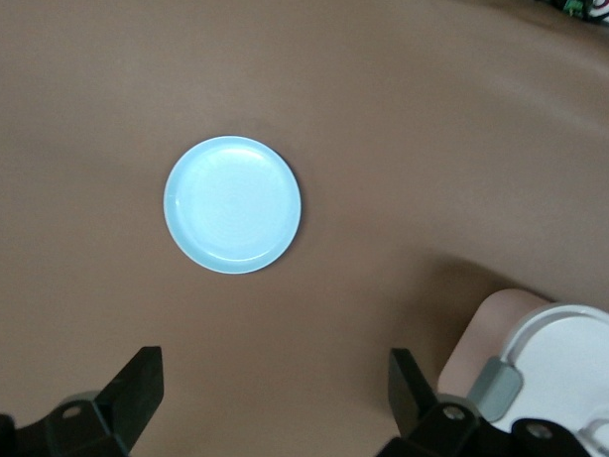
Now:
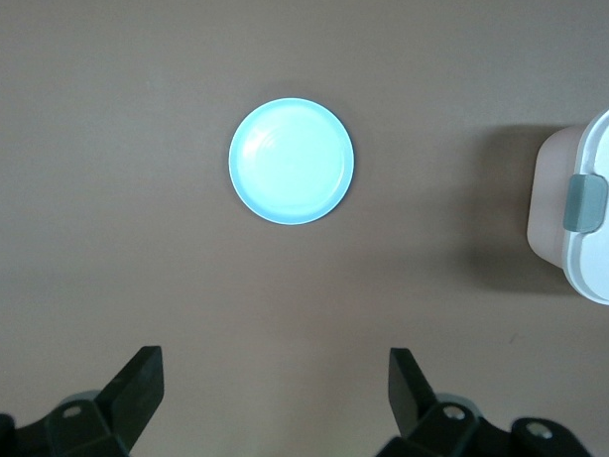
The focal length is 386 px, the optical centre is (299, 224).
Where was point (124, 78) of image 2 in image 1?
[97, 45]
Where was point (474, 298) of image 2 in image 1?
[364, 414]
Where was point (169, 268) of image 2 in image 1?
[69, 256]
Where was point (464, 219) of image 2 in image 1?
[386, 333]
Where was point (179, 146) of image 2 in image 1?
[127, 139]
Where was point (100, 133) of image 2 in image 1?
[51, 90]
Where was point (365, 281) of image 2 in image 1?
[263, 352]
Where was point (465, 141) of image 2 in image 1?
[418, 257]
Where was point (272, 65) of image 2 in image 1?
[254, 98]
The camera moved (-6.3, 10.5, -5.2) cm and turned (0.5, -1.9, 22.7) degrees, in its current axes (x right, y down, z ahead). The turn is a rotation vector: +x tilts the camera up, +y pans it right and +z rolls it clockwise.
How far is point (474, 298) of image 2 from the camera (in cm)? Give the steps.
Same point in image 1: (364, 414)
Lens distortion: small
Without the rotation = (364, 414) rotated by (-0.5, 1.9, -22.7) degrees = (447, 377)
Disparity in y = 377 − 298 = 79 px
Pixels from centre = 377 − 224 = 153 px
Depth = (focal length × move down − pixels from centre × move ahead) ÷ disparity = (386 × 10.5 − 153 × (-5.2)) ÷ 79 = (4053 − (-795.6)) ÷ 79 = 4848.6 ÷ 79 = 61.4 cm
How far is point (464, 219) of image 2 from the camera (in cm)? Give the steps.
Same point in image 1: (386, 333)
Lens distortion: small
Without the rotation = (386, 333) rotated by (-0.5, 1.9, -22.7) degrees = (436, 293)
Disparity in y = 293 − 219 = 74 px
Pixels from centre = 293 − 224 = 69 px
Depth = (focal length × move down − pixels from centre × move ahead) ÷ disparity = (386 × 10.5 − 69 × (-5.2)) ÷ 74 = (4053 − (-358.8)) ÷ 74 = 4411.8 ÷ 74 = 59.6 cm
